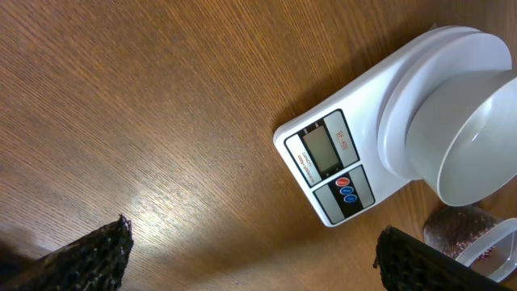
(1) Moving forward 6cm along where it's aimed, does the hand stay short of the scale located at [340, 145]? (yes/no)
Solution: yes
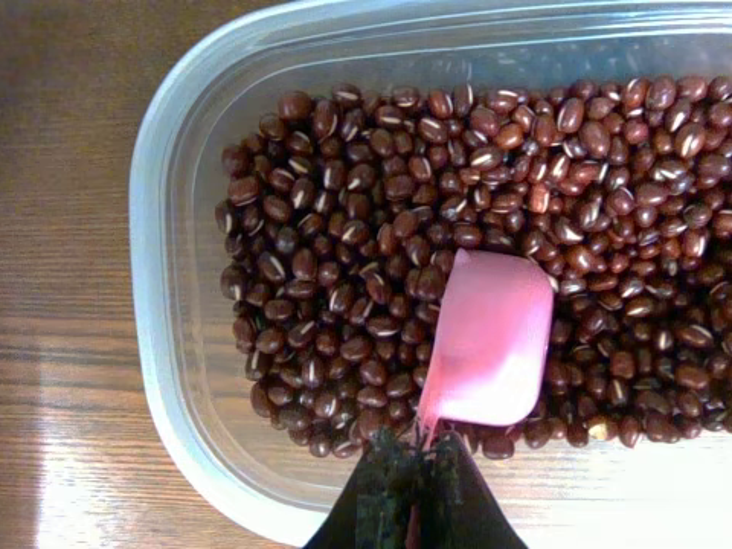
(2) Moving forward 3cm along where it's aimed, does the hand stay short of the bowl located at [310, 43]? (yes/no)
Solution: yes
